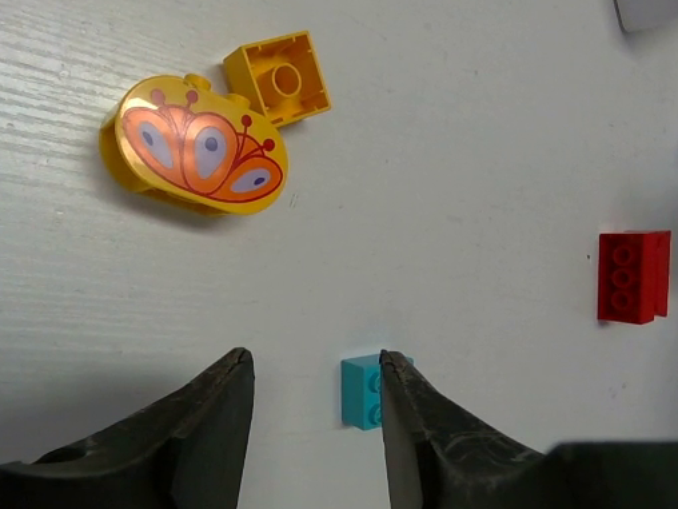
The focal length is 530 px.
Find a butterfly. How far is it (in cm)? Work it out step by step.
Pixel: (191, 150)
Edge pixels: (124, 111), (282, 182)
Apparent span = sqrt((282 - 124)^2 + (182 - 111)^2) = 173 px
Actual span: about 5.9 cm
Distance = focal length * actual span / apparent span = 530 * 5.9 / 173 = 18.1 cm
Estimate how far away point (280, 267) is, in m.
0.24
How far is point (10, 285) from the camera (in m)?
0.18
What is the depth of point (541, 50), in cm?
32.1
